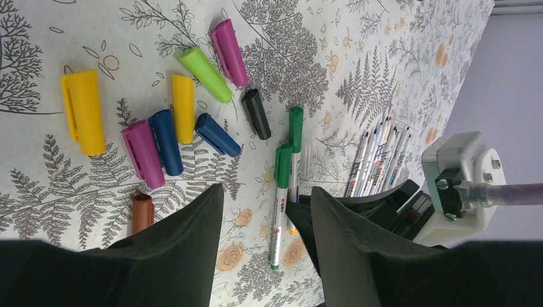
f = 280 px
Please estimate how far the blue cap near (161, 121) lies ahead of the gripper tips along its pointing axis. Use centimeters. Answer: 3.4
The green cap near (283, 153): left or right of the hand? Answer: right
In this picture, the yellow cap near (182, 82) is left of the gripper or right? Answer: left
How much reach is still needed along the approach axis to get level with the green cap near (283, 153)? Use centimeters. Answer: 8.0
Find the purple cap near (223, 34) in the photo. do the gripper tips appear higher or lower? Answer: lower
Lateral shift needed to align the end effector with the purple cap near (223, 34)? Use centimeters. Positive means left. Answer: 2.8
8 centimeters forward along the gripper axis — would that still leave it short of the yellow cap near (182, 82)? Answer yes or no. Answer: no
